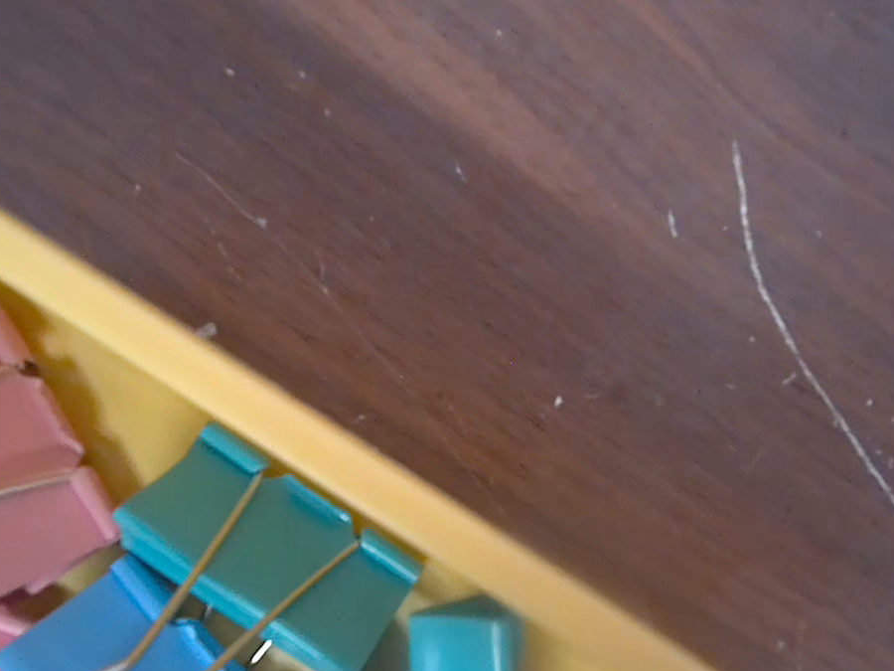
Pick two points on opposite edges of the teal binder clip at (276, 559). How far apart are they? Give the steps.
Physical size ~ 5.2 cm
Edge pixels: (159, 479), (384, 633)
Size in pixels = sqrt((384 - 159)**2 + (633 - 479)**2) = 273 px
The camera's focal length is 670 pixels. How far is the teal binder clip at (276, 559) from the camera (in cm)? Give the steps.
Distance from the camera = focal length * physical size / size in pixels = 670 * 5.2 / 273 = 12.8 cm
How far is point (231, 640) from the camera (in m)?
0.137
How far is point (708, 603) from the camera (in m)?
0.149
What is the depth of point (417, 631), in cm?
12.4
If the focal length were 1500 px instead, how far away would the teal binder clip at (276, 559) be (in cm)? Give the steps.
Distance from the camera = focal length * physical size / size in pixels = 1500 * 5.2 / 273 = 28.6 cm
